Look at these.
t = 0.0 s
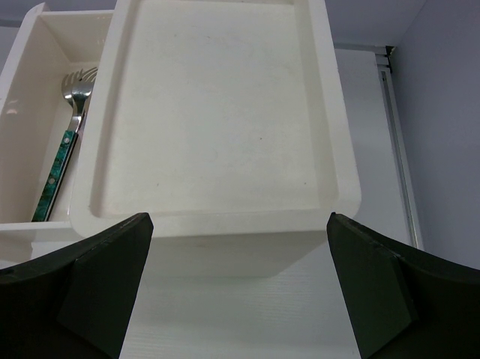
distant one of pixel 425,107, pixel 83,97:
pixel 425,107
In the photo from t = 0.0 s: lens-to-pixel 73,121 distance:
316 millimetres
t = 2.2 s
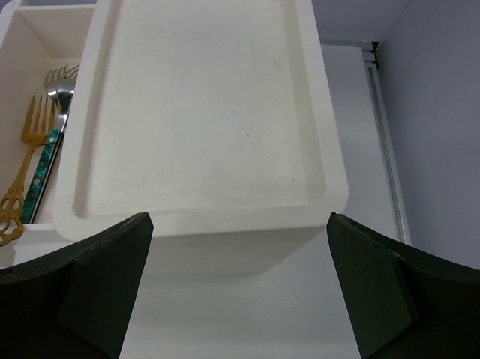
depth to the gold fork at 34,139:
295 millimetres
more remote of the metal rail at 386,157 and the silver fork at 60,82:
the metal rail
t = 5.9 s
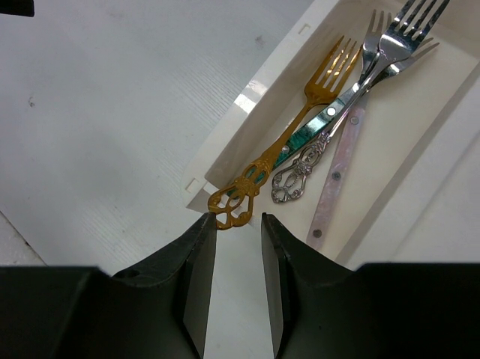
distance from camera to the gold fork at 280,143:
226 millimetres
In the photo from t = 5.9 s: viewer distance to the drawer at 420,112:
231 millimetres
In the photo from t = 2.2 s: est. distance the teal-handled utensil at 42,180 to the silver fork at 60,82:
113 millimetres
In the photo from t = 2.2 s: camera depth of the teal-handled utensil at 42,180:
284 millimetres
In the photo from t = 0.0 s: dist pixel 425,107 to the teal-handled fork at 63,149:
570 millimetres
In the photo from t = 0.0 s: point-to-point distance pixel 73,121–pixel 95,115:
106 millimetres
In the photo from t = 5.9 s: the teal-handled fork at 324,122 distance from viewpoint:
229 millimetres
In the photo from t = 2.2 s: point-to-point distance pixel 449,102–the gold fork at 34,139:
554 millimetres
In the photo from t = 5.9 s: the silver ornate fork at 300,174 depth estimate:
231 millimetres
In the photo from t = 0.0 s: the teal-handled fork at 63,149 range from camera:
302 millimetres
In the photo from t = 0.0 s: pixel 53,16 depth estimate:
310 millimetres
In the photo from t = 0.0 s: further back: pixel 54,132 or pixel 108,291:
pixel 54,132
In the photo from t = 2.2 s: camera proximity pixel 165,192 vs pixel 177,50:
pixel 165,192
